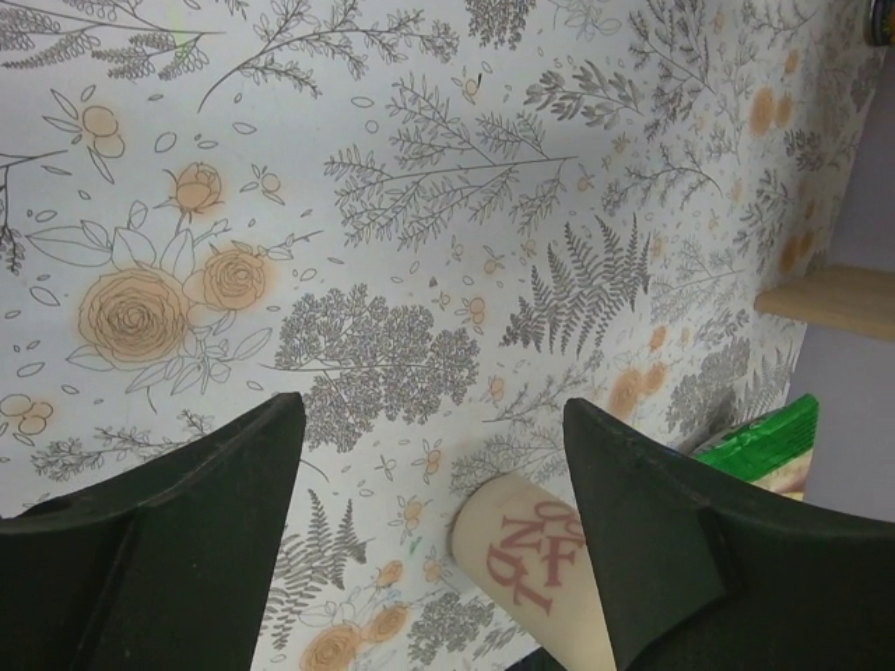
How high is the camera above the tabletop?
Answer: The camera is at 0.235 m.
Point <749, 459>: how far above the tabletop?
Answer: It's 0.057 m up.
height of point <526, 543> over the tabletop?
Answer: It's 0.057 m up.
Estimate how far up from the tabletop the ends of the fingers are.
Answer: I'd estimate 0.127 m.
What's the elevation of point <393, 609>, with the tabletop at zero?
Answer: It's 0.000 m up.
